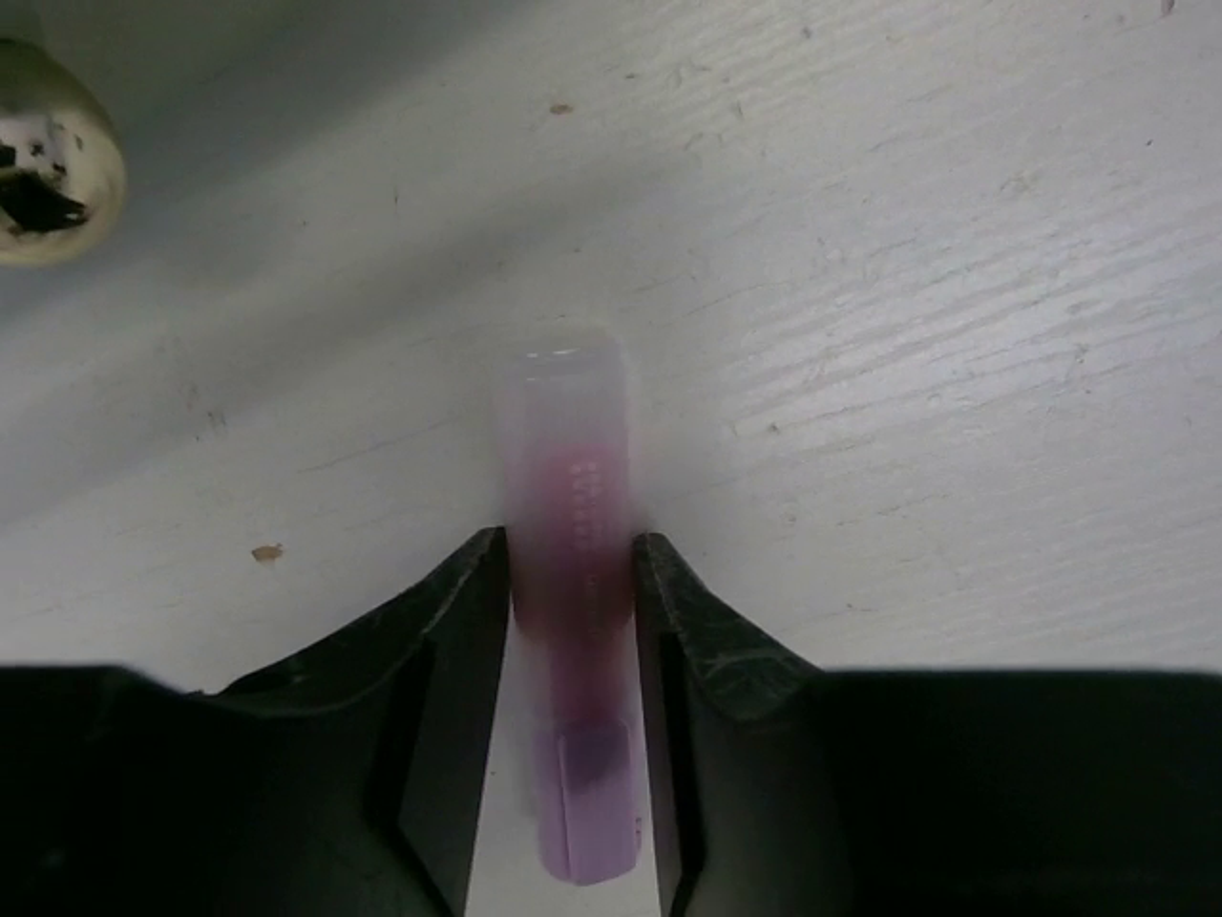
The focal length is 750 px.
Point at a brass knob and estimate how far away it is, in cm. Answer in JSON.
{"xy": [62, 161], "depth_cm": 8.0}
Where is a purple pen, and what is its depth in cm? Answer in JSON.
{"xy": [562, 405], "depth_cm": 13.9}
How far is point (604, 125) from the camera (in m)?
0.124
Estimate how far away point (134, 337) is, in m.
0.142
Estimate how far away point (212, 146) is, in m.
0.129
